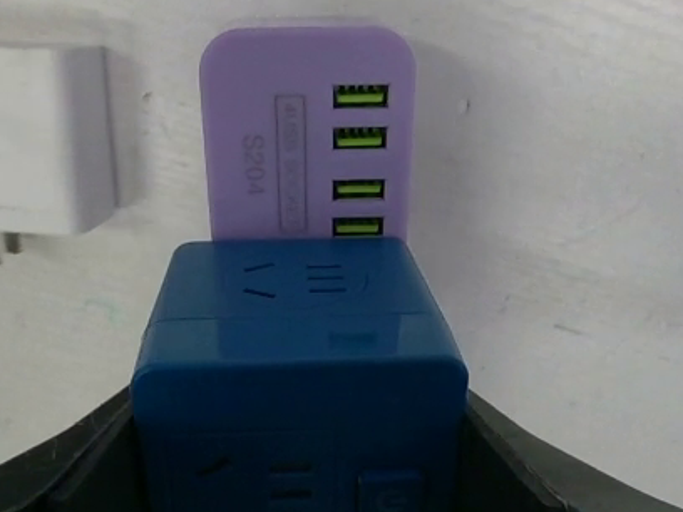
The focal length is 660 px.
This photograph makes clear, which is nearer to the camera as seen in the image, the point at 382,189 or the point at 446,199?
the point at 382,189

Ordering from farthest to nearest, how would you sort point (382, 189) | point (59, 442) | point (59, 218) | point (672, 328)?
point (672, 328), point (59, 218), point (382, 189), point (59, 442)

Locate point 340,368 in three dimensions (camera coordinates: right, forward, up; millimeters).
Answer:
(0, 111, -19)

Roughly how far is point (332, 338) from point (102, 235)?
0.144 metres

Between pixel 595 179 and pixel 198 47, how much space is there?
5.07 inches

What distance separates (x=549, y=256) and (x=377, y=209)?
0.083m

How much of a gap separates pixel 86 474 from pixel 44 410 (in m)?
0.197

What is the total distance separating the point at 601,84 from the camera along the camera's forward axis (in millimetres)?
199

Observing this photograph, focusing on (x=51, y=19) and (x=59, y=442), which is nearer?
(x=59, y=442)

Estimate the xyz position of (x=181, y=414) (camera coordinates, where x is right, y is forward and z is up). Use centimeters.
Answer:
(-2.8, 11.2, -2.8)

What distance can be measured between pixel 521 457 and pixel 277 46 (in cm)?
9.7

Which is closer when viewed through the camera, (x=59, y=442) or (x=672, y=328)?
(x=59, y=442)

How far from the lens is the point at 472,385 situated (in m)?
0.235

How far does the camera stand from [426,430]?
116 mm

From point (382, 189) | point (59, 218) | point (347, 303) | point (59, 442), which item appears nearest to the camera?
point (59, 442)

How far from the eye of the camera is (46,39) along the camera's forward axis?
8.37 inches

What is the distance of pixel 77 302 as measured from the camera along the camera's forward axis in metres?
0.244

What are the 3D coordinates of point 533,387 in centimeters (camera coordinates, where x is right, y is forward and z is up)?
(6.8, 23.3, -4.7)

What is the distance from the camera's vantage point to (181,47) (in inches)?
8.23

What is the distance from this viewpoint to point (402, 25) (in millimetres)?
200

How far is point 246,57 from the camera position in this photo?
14.4cm

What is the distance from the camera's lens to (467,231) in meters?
0.218

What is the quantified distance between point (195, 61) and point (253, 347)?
126 millimetres
